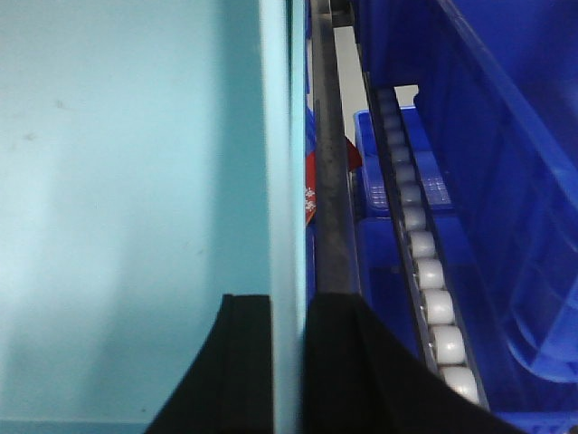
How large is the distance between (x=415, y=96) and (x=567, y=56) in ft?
0.658

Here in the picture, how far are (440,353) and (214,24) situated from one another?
0.318m

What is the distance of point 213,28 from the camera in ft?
0.770

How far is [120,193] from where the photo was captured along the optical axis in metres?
0.220

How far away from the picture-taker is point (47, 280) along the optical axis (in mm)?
213

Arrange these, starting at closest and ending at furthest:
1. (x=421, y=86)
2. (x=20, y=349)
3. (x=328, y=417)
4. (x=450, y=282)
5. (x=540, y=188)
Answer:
(x=328, y=417), (x=20, y=349), (x=540, y=188), (x=450, y=282), (x=421, y=86)

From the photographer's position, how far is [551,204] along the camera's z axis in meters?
0.286

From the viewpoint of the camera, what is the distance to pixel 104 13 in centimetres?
23.3

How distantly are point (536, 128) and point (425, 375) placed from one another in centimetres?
28.5

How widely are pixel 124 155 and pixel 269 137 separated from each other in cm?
13.9

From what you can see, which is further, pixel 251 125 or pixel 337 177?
pixel 337 177

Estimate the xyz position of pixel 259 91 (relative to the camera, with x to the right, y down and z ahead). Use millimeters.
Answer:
(-15, -65, 229)

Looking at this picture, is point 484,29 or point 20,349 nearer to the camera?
point 20,349

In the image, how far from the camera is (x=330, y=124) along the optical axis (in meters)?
0.563

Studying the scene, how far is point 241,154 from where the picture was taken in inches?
8.73

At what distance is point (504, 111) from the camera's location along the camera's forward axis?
1.128 ft

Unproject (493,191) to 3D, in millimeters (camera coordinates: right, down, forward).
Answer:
(176, -22, 388)

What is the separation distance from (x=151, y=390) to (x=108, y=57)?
163 mm

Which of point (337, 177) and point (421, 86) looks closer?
point (337, 177)

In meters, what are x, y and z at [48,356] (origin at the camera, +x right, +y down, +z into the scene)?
(-0.108, 0.063, 0.204)

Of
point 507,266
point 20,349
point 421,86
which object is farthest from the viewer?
point 421,86

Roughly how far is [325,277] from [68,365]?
0.756 ft

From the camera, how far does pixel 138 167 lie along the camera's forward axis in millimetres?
222
